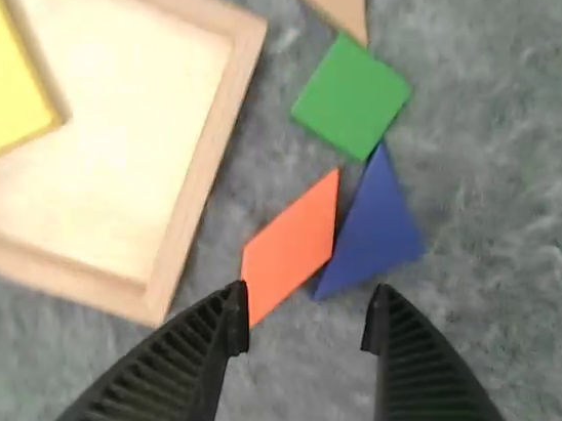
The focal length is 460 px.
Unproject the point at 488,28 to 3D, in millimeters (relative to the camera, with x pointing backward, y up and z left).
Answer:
(-195, 75, -85)

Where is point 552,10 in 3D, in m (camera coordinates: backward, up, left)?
(-0.197, 0.083, -0.112)

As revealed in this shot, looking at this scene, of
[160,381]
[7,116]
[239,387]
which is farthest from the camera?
[239,387]

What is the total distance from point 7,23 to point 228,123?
0.09 m

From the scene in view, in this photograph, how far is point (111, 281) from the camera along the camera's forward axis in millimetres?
180

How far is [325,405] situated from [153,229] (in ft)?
0.34

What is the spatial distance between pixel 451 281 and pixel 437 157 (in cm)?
5.3

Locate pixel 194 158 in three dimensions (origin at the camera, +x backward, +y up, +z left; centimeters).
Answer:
(-17.8, 2.0, 3.3)

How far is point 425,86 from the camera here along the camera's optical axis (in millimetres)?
194

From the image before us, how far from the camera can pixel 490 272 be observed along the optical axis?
201mm

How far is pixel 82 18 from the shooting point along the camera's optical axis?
0.18 m

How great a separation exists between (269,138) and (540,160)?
0.377ft

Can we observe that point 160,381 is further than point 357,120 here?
No

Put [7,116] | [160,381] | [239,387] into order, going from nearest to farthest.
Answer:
[160,381]
[7,116]
[239,387]

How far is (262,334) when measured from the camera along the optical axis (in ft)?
0.64

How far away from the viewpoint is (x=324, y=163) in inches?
7.58

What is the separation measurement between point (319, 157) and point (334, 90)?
27mm

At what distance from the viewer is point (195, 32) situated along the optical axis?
182mm

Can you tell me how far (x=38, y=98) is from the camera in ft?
0.58

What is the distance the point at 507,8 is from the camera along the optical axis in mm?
195

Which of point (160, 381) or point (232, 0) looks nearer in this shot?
point (160, 381)

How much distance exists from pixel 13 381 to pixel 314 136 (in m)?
0.16

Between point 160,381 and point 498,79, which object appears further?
point 498,79
